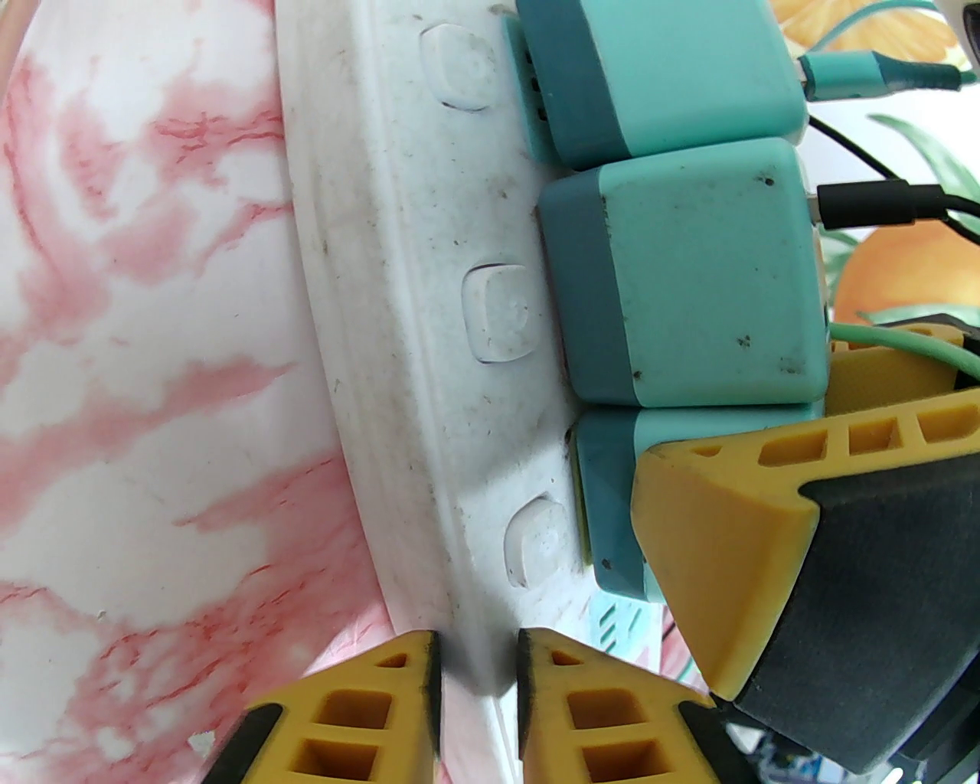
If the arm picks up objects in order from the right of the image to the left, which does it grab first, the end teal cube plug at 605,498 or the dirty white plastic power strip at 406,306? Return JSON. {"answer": "the end teal cube plug"}
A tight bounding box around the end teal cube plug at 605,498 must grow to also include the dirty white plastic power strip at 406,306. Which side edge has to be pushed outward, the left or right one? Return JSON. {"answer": "left"}
